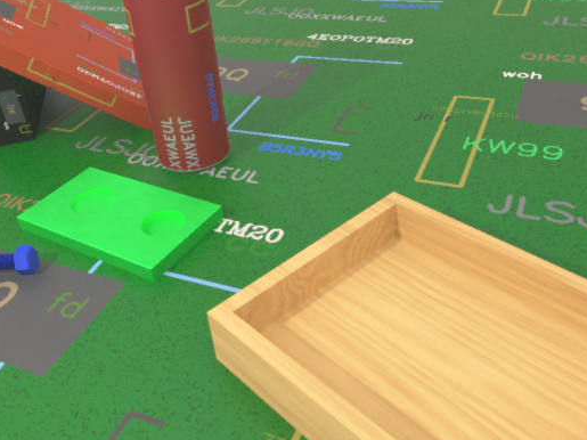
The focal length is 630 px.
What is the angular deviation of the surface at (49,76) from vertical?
~0°
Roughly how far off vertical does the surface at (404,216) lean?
~1°
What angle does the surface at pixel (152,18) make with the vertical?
~0°
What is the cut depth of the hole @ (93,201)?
~0.3 centimetres
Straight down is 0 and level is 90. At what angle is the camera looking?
~54°
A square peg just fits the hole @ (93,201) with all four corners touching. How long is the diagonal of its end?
~3.1 centimetres
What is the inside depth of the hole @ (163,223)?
~0.5 centimetres
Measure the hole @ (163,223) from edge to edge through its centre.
~2.7 centimetres
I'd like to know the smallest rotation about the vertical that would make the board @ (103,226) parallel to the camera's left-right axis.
~31°
